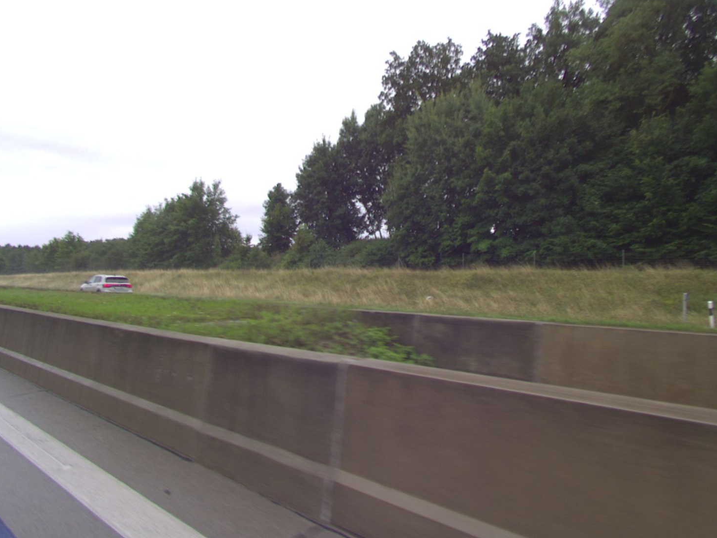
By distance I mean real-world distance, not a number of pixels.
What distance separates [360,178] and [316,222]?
7.75 metres

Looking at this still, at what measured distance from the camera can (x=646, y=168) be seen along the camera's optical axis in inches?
1287

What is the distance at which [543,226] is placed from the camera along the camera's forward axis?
37.8 meters

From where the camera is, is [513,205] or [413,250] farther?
[413,250]

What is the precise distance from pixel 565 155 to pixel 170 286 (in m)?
40.2

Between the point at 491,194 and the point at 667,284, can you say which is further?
the point at 491,194

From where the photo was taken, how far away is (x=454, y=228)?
43.8 metres

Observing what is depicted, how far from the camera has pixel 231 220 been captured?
76088mm

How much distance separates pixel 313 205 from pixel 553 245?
32.9m

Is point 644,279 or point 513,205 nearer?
point 644,279

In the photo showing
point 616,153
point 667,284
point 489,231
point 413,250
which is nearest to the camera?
point 667,284

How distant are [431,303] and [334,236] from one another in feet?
111

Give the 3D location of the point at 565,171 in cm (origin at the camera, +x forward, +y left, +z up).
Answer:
(3864, -1639, 748)

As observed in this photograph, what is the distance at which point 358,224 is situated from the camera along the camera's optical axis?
6339 centimetres

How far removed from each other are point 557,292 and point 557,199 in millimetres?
13517

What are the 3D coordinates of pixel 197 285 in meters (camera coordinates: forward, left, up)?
(48.94, 16.02, -1.65)

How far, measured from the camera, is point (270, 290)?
1609 inches

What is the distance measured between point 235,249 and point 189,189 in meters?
11.0

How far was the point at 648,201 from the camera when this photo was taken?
38026 millimetres

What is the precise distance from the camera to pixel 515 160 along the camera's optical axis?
4073 cm

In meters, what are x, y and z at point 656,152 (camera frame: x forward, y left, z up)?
(33.38, -20.41, 7.76)

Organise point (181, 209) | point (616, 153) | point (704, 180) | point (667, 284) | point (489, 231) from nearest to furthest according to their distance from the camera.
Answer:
point (667, 284) → point (704, 180) → point (616, 153) → point (489, 231) → point (181, 209)

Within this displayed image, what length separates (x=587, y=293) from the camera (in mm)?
25180
